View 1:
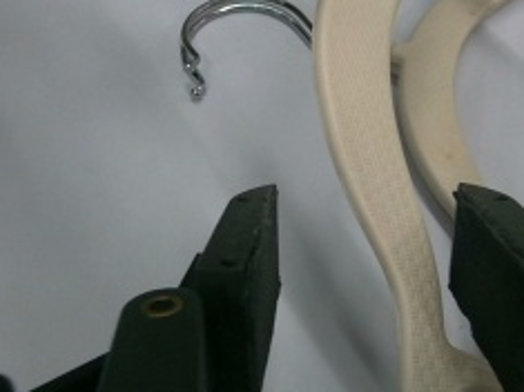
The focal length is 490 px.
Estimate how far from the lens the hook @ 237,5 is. about 19.6 cm
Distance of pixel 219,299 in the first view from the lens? about 7.3 cm
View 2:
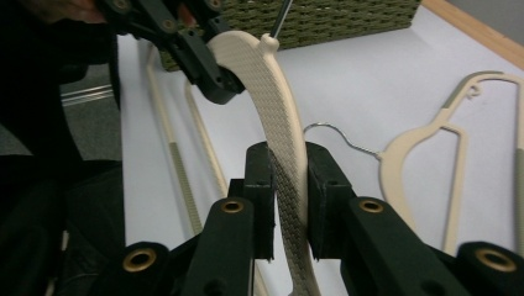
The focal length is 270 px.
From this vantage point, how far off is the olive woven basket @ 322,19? about 35.5 cm
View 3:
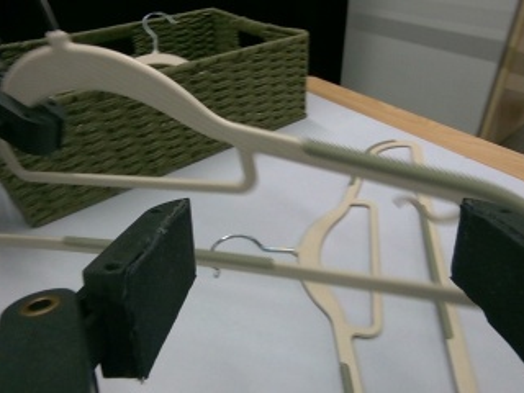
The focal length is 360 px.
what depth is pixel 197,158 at about 45.4 cm
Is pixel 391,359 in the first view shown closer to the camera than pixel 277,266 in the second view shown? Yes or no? yes
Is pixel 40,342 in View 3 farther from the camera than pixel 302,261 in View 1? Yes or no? no
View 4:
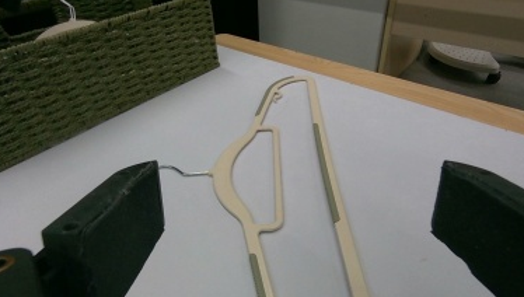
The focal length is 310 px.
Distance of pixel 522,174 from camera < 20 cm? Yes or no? no
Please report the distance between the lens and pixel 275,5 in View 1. about 19.5 cm
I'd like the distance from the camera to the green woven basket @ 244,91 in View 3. about 44.9 cm
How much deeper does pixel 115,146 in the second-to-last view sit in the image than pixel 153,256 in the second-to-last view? about 31.5 cm
